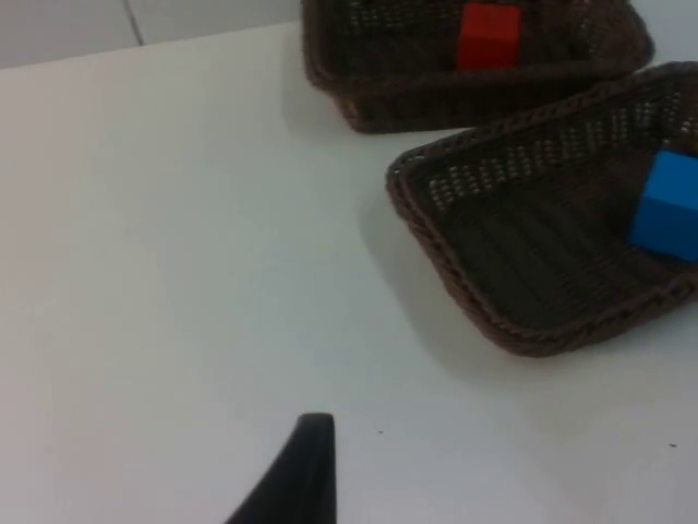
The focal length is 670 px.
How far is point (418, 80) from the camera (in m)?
0.542
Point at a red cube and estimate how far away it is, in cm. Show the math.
Pixel: (491, 30)
Edges: (460, 35), (518, 40)
Span in pixels = sqrt((518 - 460)**2 + (40 - 35)**2) = 58 px
Physical span ~ 4.9 cm
Distance from the camera = focal length * physical span / span in pixels = 670 * 4.9 / 58 = 56.6 cm
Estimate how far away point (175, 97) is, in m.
0.662
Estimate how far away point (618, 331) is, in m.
0.394
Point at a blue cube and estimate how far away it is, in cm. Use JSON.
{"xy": [665, 228], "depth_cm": 46.7}
